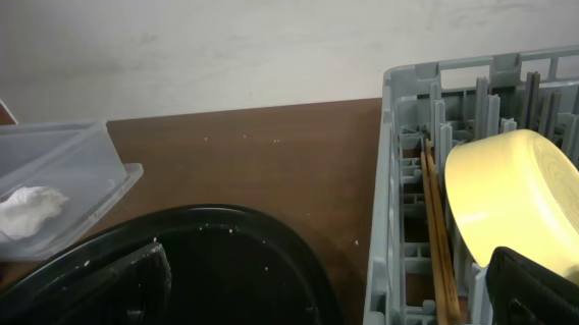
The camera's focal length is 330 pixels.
To center on the yellow bowl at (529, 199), the arm must translate right.
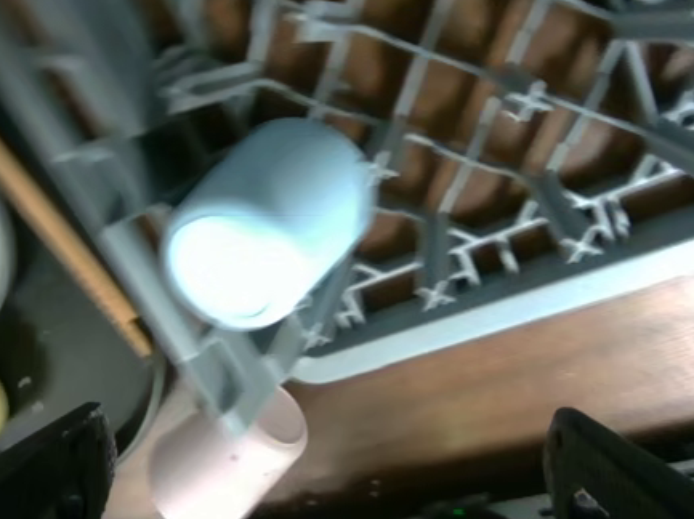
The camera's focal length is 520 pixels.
To center on the pink cup, the arm must translate left.
